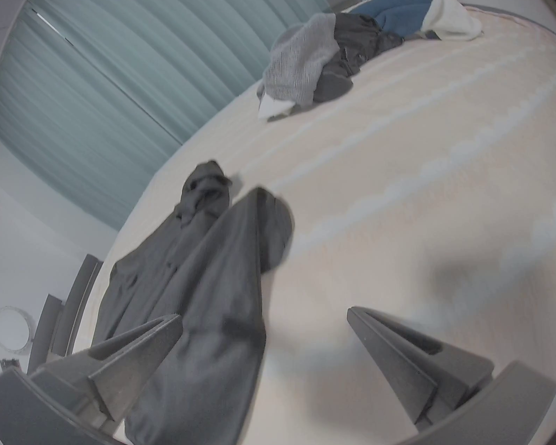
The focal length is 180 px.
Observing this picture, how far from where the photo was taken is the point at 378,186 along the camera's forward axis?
11.6cm

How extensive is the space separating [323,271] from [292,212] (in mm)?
58

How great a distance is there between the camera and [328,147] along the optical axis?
17.0 cm

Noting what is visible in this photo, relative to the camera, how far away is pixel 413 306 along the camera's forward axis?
7.0 centimetres

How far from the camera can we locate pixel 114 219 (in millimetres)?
1741

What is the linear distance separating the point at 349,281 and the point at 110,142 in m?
1.995

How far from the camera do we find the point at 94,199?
148.3cm

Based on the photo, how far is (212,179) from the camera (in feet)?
0.636

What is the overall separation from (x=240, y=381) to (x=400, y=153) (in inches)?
7.42

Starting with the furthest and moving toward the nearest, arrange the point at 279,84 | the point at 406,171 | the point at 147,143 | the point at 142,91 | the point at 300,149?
the point at 147,143
the point at 142,91
the point at 279,84
the point at 300,149
the point at 406,171

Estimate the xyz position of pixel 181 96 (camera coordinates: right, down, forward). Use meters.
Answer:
(-0.708, -0.958, 1.089)

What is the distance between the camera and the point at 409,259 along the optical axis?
82mm

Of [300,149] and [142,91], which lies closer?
[300,149]

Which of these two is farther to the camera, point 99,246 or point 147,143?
point 99,246

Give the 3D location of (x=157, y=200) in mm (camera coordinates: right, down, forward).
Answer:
(-396, -75, 518)

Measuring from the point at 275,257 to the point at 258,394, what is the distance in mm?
87

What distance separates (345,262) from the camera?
0.332 feet

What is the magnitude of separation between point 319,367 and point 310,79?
294mm

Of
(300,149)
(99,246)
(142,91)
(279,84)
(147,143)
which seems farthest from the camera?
(99,246)

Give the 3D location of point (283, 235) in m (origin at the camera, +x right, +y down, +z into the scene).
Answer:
(0.004, 0.010, 0.134)

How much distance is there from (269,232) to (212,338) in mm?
87

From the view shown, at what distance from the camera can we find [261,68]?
42.11 inches
